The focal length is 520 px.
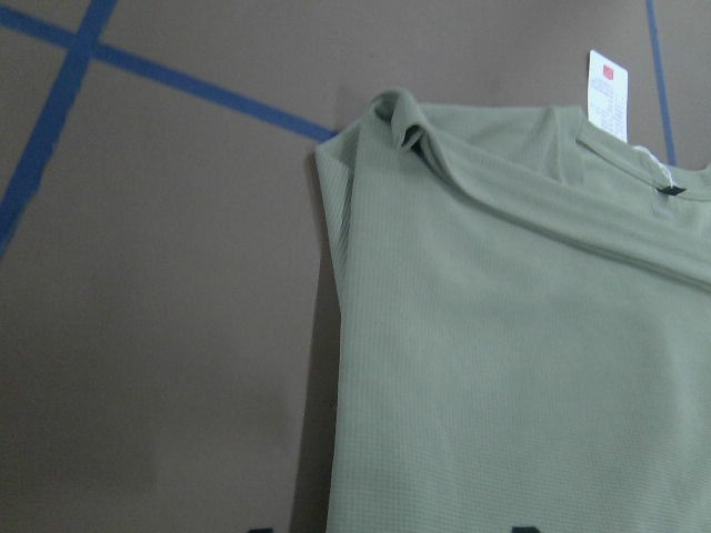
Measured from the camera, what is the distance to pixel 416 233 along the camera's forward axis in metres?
0.268

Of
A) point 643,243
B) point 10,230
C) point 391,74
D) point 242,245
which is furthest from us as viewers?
point 643,243

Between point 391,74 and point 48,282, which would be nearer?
point 48,282

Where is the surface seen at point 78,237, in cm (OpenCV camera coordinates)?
(-10.7, -1.2, 19.8)

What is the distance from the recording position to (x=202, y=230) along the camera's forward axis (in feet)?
0.723

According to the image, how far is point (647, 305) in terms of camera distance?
33.3cm

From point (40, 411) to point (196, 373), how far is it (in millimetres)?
53

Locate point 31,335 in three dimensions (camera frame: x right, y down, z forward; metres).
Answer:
(-0.115, 0.024, 0.182)

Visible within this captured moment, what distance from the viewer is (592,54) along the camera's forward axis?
1.282 ft

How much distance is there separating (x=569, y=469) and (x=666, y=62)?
14.36 inches

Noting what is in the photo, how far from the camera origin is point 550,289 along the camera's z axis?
0.299 meters

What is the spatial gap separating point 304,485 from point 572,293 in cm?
19.2

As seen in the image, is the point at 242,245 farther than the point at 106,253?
Yes

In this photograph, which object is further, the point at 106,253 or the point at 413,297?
the point at 413,297

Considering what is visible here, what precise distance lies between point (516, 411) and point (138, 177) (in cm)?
21.0

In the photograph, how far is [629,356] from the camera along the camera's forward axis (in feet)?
1.020

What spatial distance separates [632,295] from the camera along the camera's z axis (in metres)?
0.330

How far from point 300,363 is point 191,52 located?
0.154 m

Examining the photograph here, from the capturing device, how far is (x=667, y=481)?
0.296 meters

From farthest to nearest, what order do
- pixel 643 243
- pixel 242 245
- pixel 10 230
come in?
1. pixel 643 243
2. pixel 242 245
3. pixel 10 230

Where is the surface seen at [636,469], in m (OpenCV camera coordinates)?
(0.157, 0.112, 0.288)

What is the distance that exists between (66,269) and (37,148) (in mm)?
51

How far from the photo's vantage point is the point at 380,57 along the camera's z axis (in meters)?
0.295
